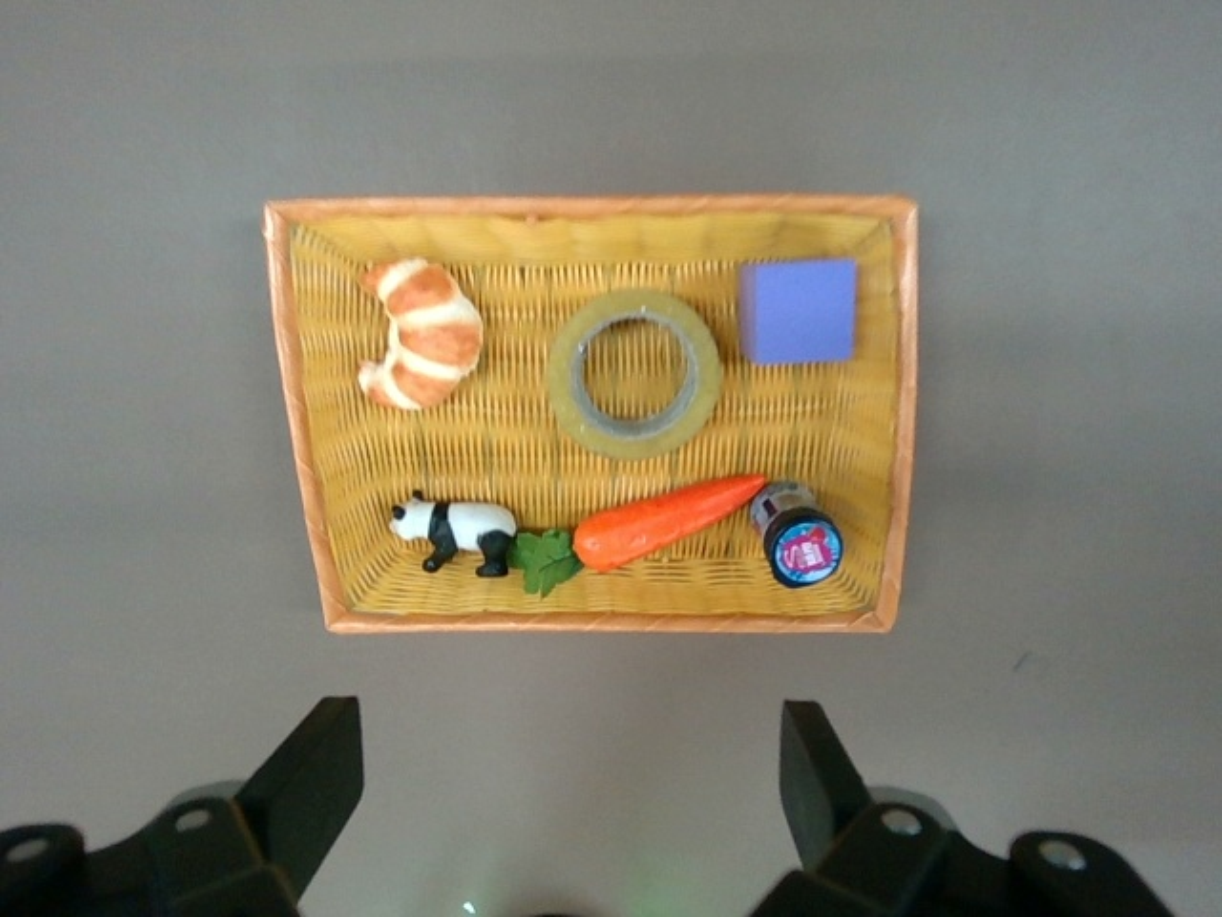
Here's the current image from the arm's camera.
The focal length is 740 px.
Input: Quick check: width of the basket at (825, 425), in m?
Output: 0.277 metres
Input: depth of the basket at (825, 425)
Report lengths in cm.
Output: 52.8 centimetres
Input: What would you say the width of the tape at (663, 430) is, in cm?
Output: 11.0 centimetres
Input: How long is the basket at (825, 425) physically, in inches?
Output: 15.6 inches
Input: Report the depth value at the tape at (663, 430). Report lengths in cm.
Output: 48.5 centimetres
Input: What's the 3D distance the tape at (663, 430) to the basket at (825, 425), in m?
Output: 0.126 metres
